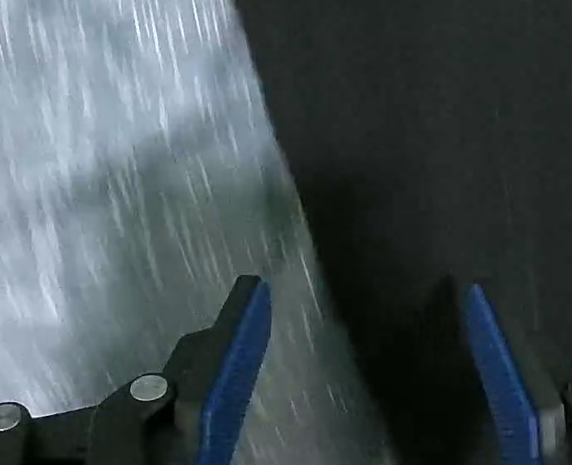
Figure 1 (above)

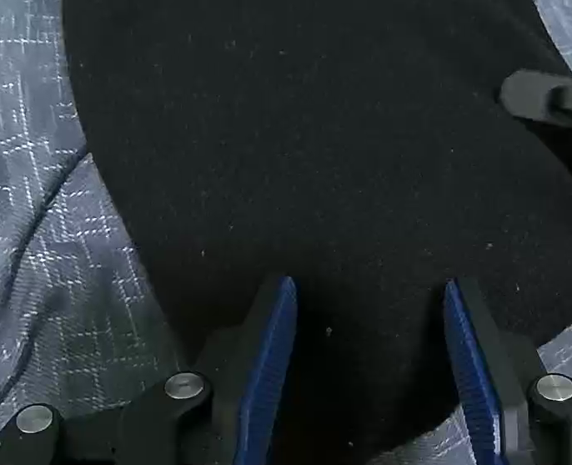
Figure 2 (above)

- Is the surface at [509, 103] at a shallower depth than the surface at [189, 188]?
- no
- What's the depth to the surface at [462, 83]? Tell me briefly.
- Around 16.1 centimeters.
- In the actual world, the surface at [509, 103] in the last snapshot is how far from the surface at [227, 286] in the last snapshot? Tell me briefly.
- I get 11.2 centimeters.
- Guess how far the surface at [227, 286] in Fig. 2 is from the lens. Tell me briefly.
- Roughly 13.0 centimeters from the viewpoint.
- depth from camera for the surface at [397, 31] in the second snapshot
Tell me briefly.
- 16.1 centimeters or so.
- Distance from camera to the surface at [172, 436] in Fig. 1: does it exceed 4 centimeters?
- yes
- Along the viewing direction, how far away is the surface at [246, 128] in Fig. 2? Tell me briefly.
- The depth is 14.1 centimeters.
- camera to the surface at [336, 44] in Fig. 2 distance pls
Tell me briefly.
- That's 15.4 centimeters.
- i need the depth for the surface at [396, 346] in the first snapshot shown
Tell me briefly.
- Its depth is about 16.1 centimeters.
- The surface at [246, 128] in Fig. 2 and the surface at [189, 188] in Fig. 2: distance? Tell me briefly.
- I'd say 2.3 centimeters.
